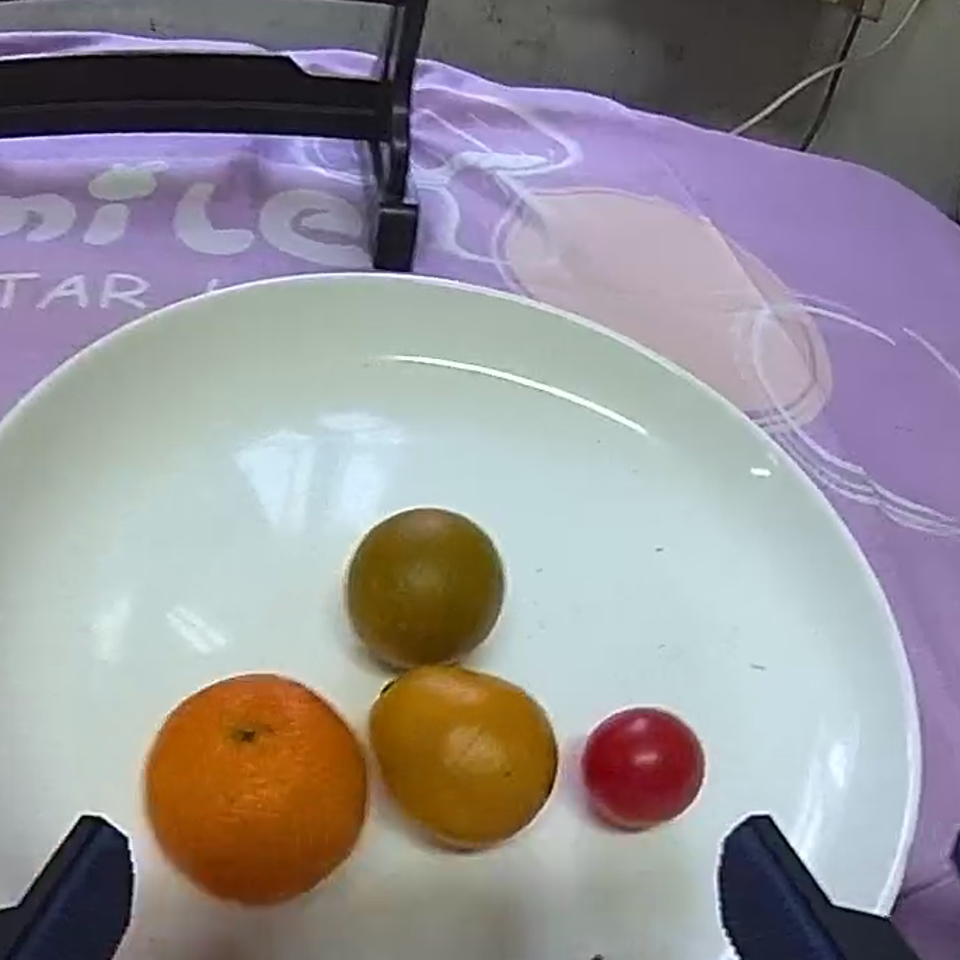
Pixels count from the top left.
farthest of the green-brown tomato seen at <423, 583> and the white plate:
the white plate
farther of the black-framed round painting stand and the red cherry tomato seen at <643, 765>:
the black-framed round painting stand
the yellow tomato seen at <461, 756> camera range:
172 mm
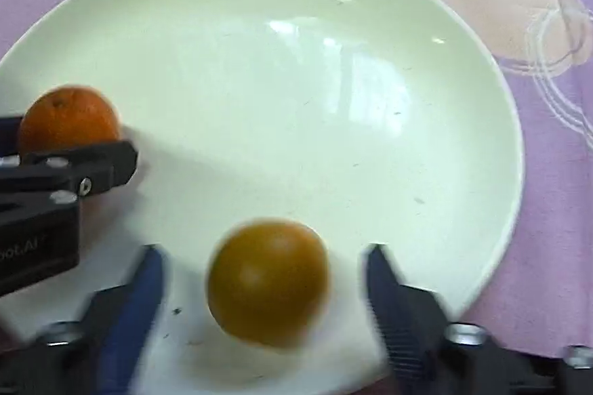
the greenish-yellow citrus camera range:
116 mm
